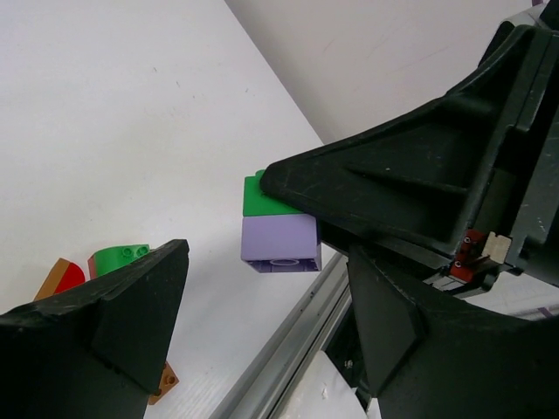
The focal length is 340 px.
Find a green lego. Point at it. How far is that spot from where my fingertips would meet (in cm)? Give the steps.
Where the fingertips would meet: at (265, 251), depth ≈ 14.9 cm
Green lego: at (106, 261), depth ≈ 31.6 cm
Forward = object depth − fingertip depth = 31.6 − 14.9 = 16.7 cm
Right of the fingertips ≈ -15.5 cm
Down from the fingertips ≈ 2.9 cm
Straight-line distance = √(forward² + right² + down²) = √(16.7² + (-15.5)² + 2.9²) = 23.0 cm
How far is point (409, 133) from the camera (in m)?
0.14
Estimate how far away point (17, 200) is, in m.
0.32
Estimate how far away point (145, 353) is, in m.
0.10
